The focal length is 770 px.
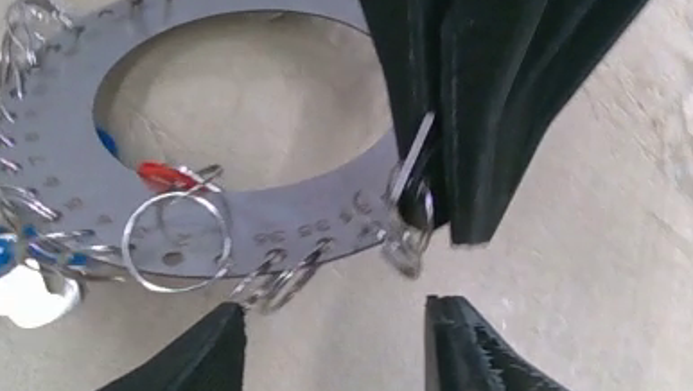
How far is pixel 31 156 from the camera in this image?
0.639 feet

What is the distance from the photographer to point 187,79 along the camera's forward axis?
25.9cm

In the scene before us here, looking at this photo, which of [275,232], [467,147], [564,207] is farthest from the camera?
[564,207]

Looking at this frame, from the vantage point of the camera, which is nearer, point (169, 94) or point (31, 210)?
point (31, 210)

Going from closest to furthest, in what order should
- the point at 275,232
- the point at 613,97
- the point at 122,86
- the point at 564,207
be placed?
1. the point at 275,232
2. the point at 122,86
3. the point at 564,207
4. the point at 613,97

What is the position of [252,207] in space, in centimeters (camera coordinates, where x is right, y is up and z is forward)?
(-2.2, -0.3, 18.0)

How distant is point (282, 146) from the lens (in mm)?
258

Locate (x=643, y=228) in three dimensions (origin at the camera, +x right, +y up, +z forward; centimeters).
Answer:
(11.0, -1.2, 28.0)

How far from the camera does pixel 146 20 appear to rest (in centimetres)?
24.5

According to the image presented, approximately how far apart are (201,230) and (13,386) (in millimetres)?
82

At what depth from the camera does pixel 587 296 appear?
26.4 centimetres

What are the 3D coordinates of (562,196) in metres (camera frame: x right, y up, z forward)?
(0.079, 0.000, 0.277)

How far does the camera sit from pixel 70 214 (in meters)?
0.181

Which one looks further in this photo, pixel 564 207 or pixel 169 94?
pixel 564 207

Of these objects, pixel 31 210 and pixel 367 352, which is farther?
pixel 367 352

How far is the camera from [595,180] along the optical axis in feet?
0.928

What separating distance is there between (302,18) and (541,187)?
105mm

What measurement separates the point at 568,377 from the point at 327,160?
4.23 inches

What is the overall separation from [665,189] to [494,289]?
86mm

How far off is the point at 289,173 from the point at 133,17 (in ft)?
0.228

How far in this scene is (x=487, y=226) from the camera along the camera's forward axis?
15.7 centimetres

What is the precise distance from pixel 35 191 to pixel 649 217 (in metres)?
0.210

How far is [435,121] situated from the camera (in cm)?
13.9
